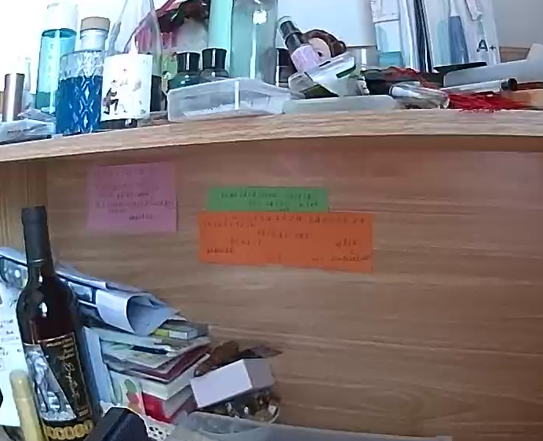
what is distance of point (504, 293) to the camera 45.6 centimeters
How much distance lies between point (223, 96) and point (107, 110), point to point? 14.6 centimeters
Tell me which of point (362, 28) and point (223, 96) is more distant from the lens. Point (362, 28)
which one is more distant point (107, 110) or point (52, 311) Point (52, 311)
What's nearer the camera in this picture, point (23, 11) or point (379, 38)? Point (379, 38)
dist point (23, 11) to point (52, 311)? 54.0 centimeters
